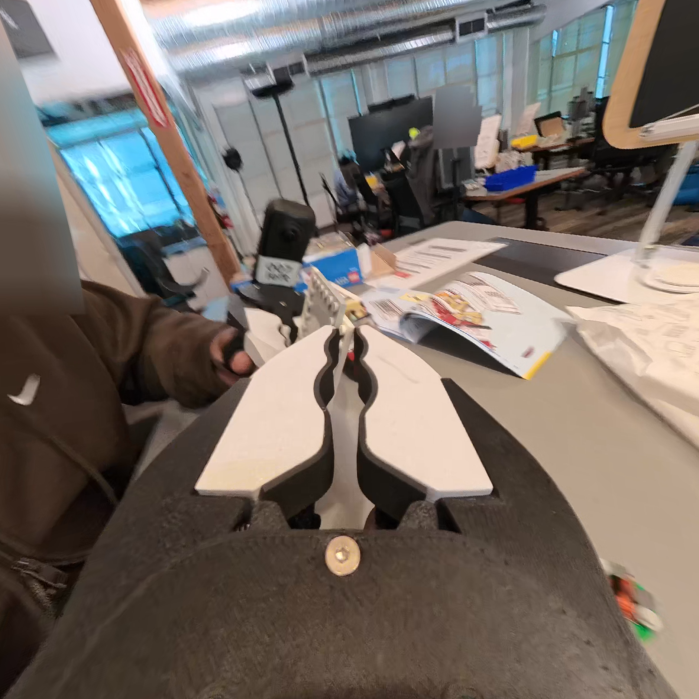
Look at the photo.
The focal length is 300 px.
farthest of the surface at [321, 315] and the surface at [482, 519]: The surface at [321, 315].
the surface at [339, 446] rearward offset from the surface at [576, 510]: 3.5 inches.
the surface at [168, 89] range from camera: 141.9 inches.
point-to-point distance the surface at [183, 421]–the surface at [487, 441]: 14.7 inches.
